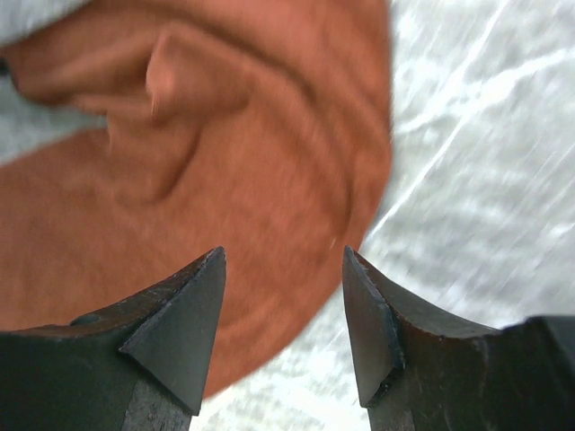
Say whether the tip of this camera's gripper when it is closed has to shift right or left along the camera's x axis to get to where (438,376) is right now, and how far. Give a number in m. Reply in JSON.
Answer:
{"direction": "right", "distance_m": 0.027}

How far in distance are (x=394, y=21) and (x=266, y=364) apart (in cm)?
26.0

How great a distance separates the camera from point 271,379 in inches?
10.55

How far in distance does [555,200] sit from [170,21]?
284 mm

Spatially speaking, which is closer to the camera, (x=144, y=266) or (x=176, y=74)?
(x=176, y=74)

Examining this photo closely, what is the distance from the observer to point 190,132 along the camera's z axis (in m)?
0.25

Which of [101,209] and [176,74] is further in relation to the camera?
[101,209]

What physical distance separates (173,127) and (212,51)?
0.201ft

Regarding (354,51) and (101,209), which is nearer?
(354,51)

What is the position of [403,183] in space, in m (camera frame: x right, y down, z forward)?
(0.075, -0.021, 0.242)

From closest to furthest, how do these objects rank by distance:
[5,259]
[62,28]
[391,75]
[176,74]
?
1. [176,74]
2. [391,75]
3. [62,28]
4. [5,259]

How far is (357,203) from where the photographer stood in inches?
9.57

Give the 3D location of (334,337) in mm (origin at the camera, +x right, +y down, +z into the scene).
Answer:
(29, 90, 259)

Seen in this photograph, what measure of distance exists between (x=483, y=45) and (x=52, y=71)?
30.7cm

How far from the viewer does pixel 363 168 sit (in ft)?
0.79

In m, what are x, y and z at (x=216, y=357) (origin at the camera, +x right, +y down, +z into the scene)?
(-0.060, 0.110, 0.268)

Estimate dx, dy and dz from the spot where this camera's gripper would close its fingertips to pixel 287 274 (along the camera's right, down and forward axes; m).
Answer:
(0.000, 0.025, 0.107)

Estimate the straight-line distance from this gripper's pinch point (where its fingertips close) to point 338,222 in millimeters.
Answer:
105

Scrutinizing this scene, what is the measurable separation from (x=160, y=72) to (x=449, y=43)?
18.6 centimetres

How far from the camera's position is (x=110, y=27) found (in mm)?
255

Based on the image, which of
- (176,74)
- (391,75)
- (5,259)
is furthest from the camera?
(5,259)

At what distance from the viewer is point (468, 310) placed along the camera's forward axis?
245 millimetres

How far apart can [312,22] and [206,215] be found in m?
0.15

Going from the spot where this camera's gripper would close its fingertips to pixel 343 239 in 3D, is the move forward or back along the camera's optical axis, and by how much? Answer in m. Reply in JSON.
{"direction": "forward", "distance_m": 0.098}

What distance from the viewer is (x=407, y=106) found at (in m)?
0.24

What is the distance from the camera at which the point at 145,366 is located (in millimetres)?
72

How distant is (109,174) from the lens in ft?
0.87
